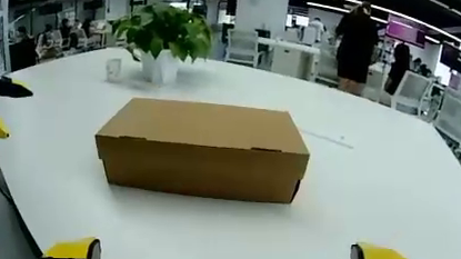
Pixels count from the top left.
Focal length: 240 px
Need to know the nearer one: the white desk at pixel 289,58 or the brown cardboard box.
The brown cardboard box is in front.
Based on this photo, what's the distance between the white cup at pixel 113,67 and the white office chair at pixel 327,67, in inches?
That's roughly 111.9 in.
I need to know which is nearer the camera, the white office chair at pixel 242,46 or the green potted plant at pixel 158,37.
Going with the green potted plant.
